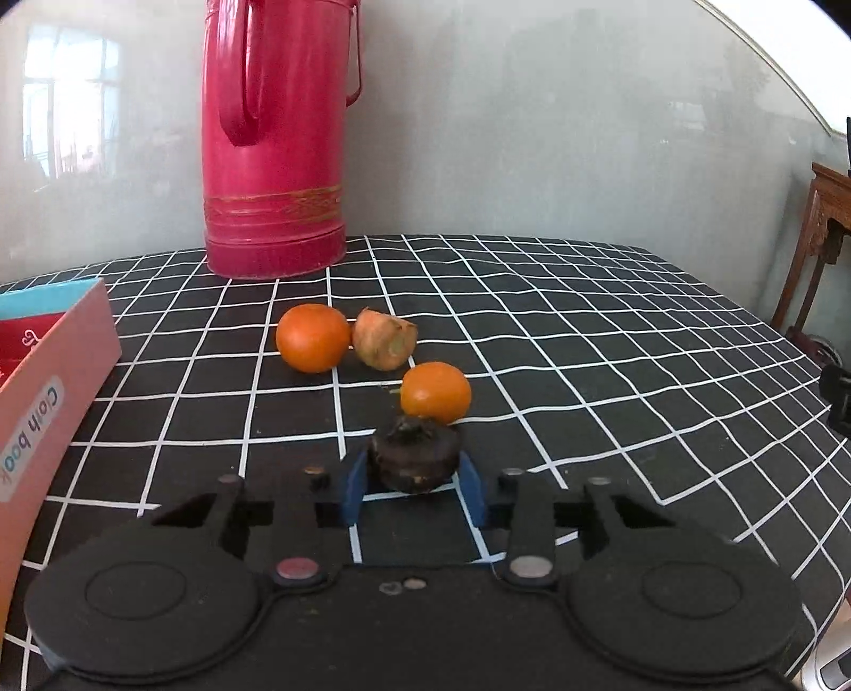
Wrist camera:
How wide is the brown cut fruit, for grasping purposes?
36 millimetres
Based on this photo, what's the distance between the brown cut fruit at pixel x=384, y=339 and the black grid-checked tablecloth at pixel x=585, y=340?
159 millimetres
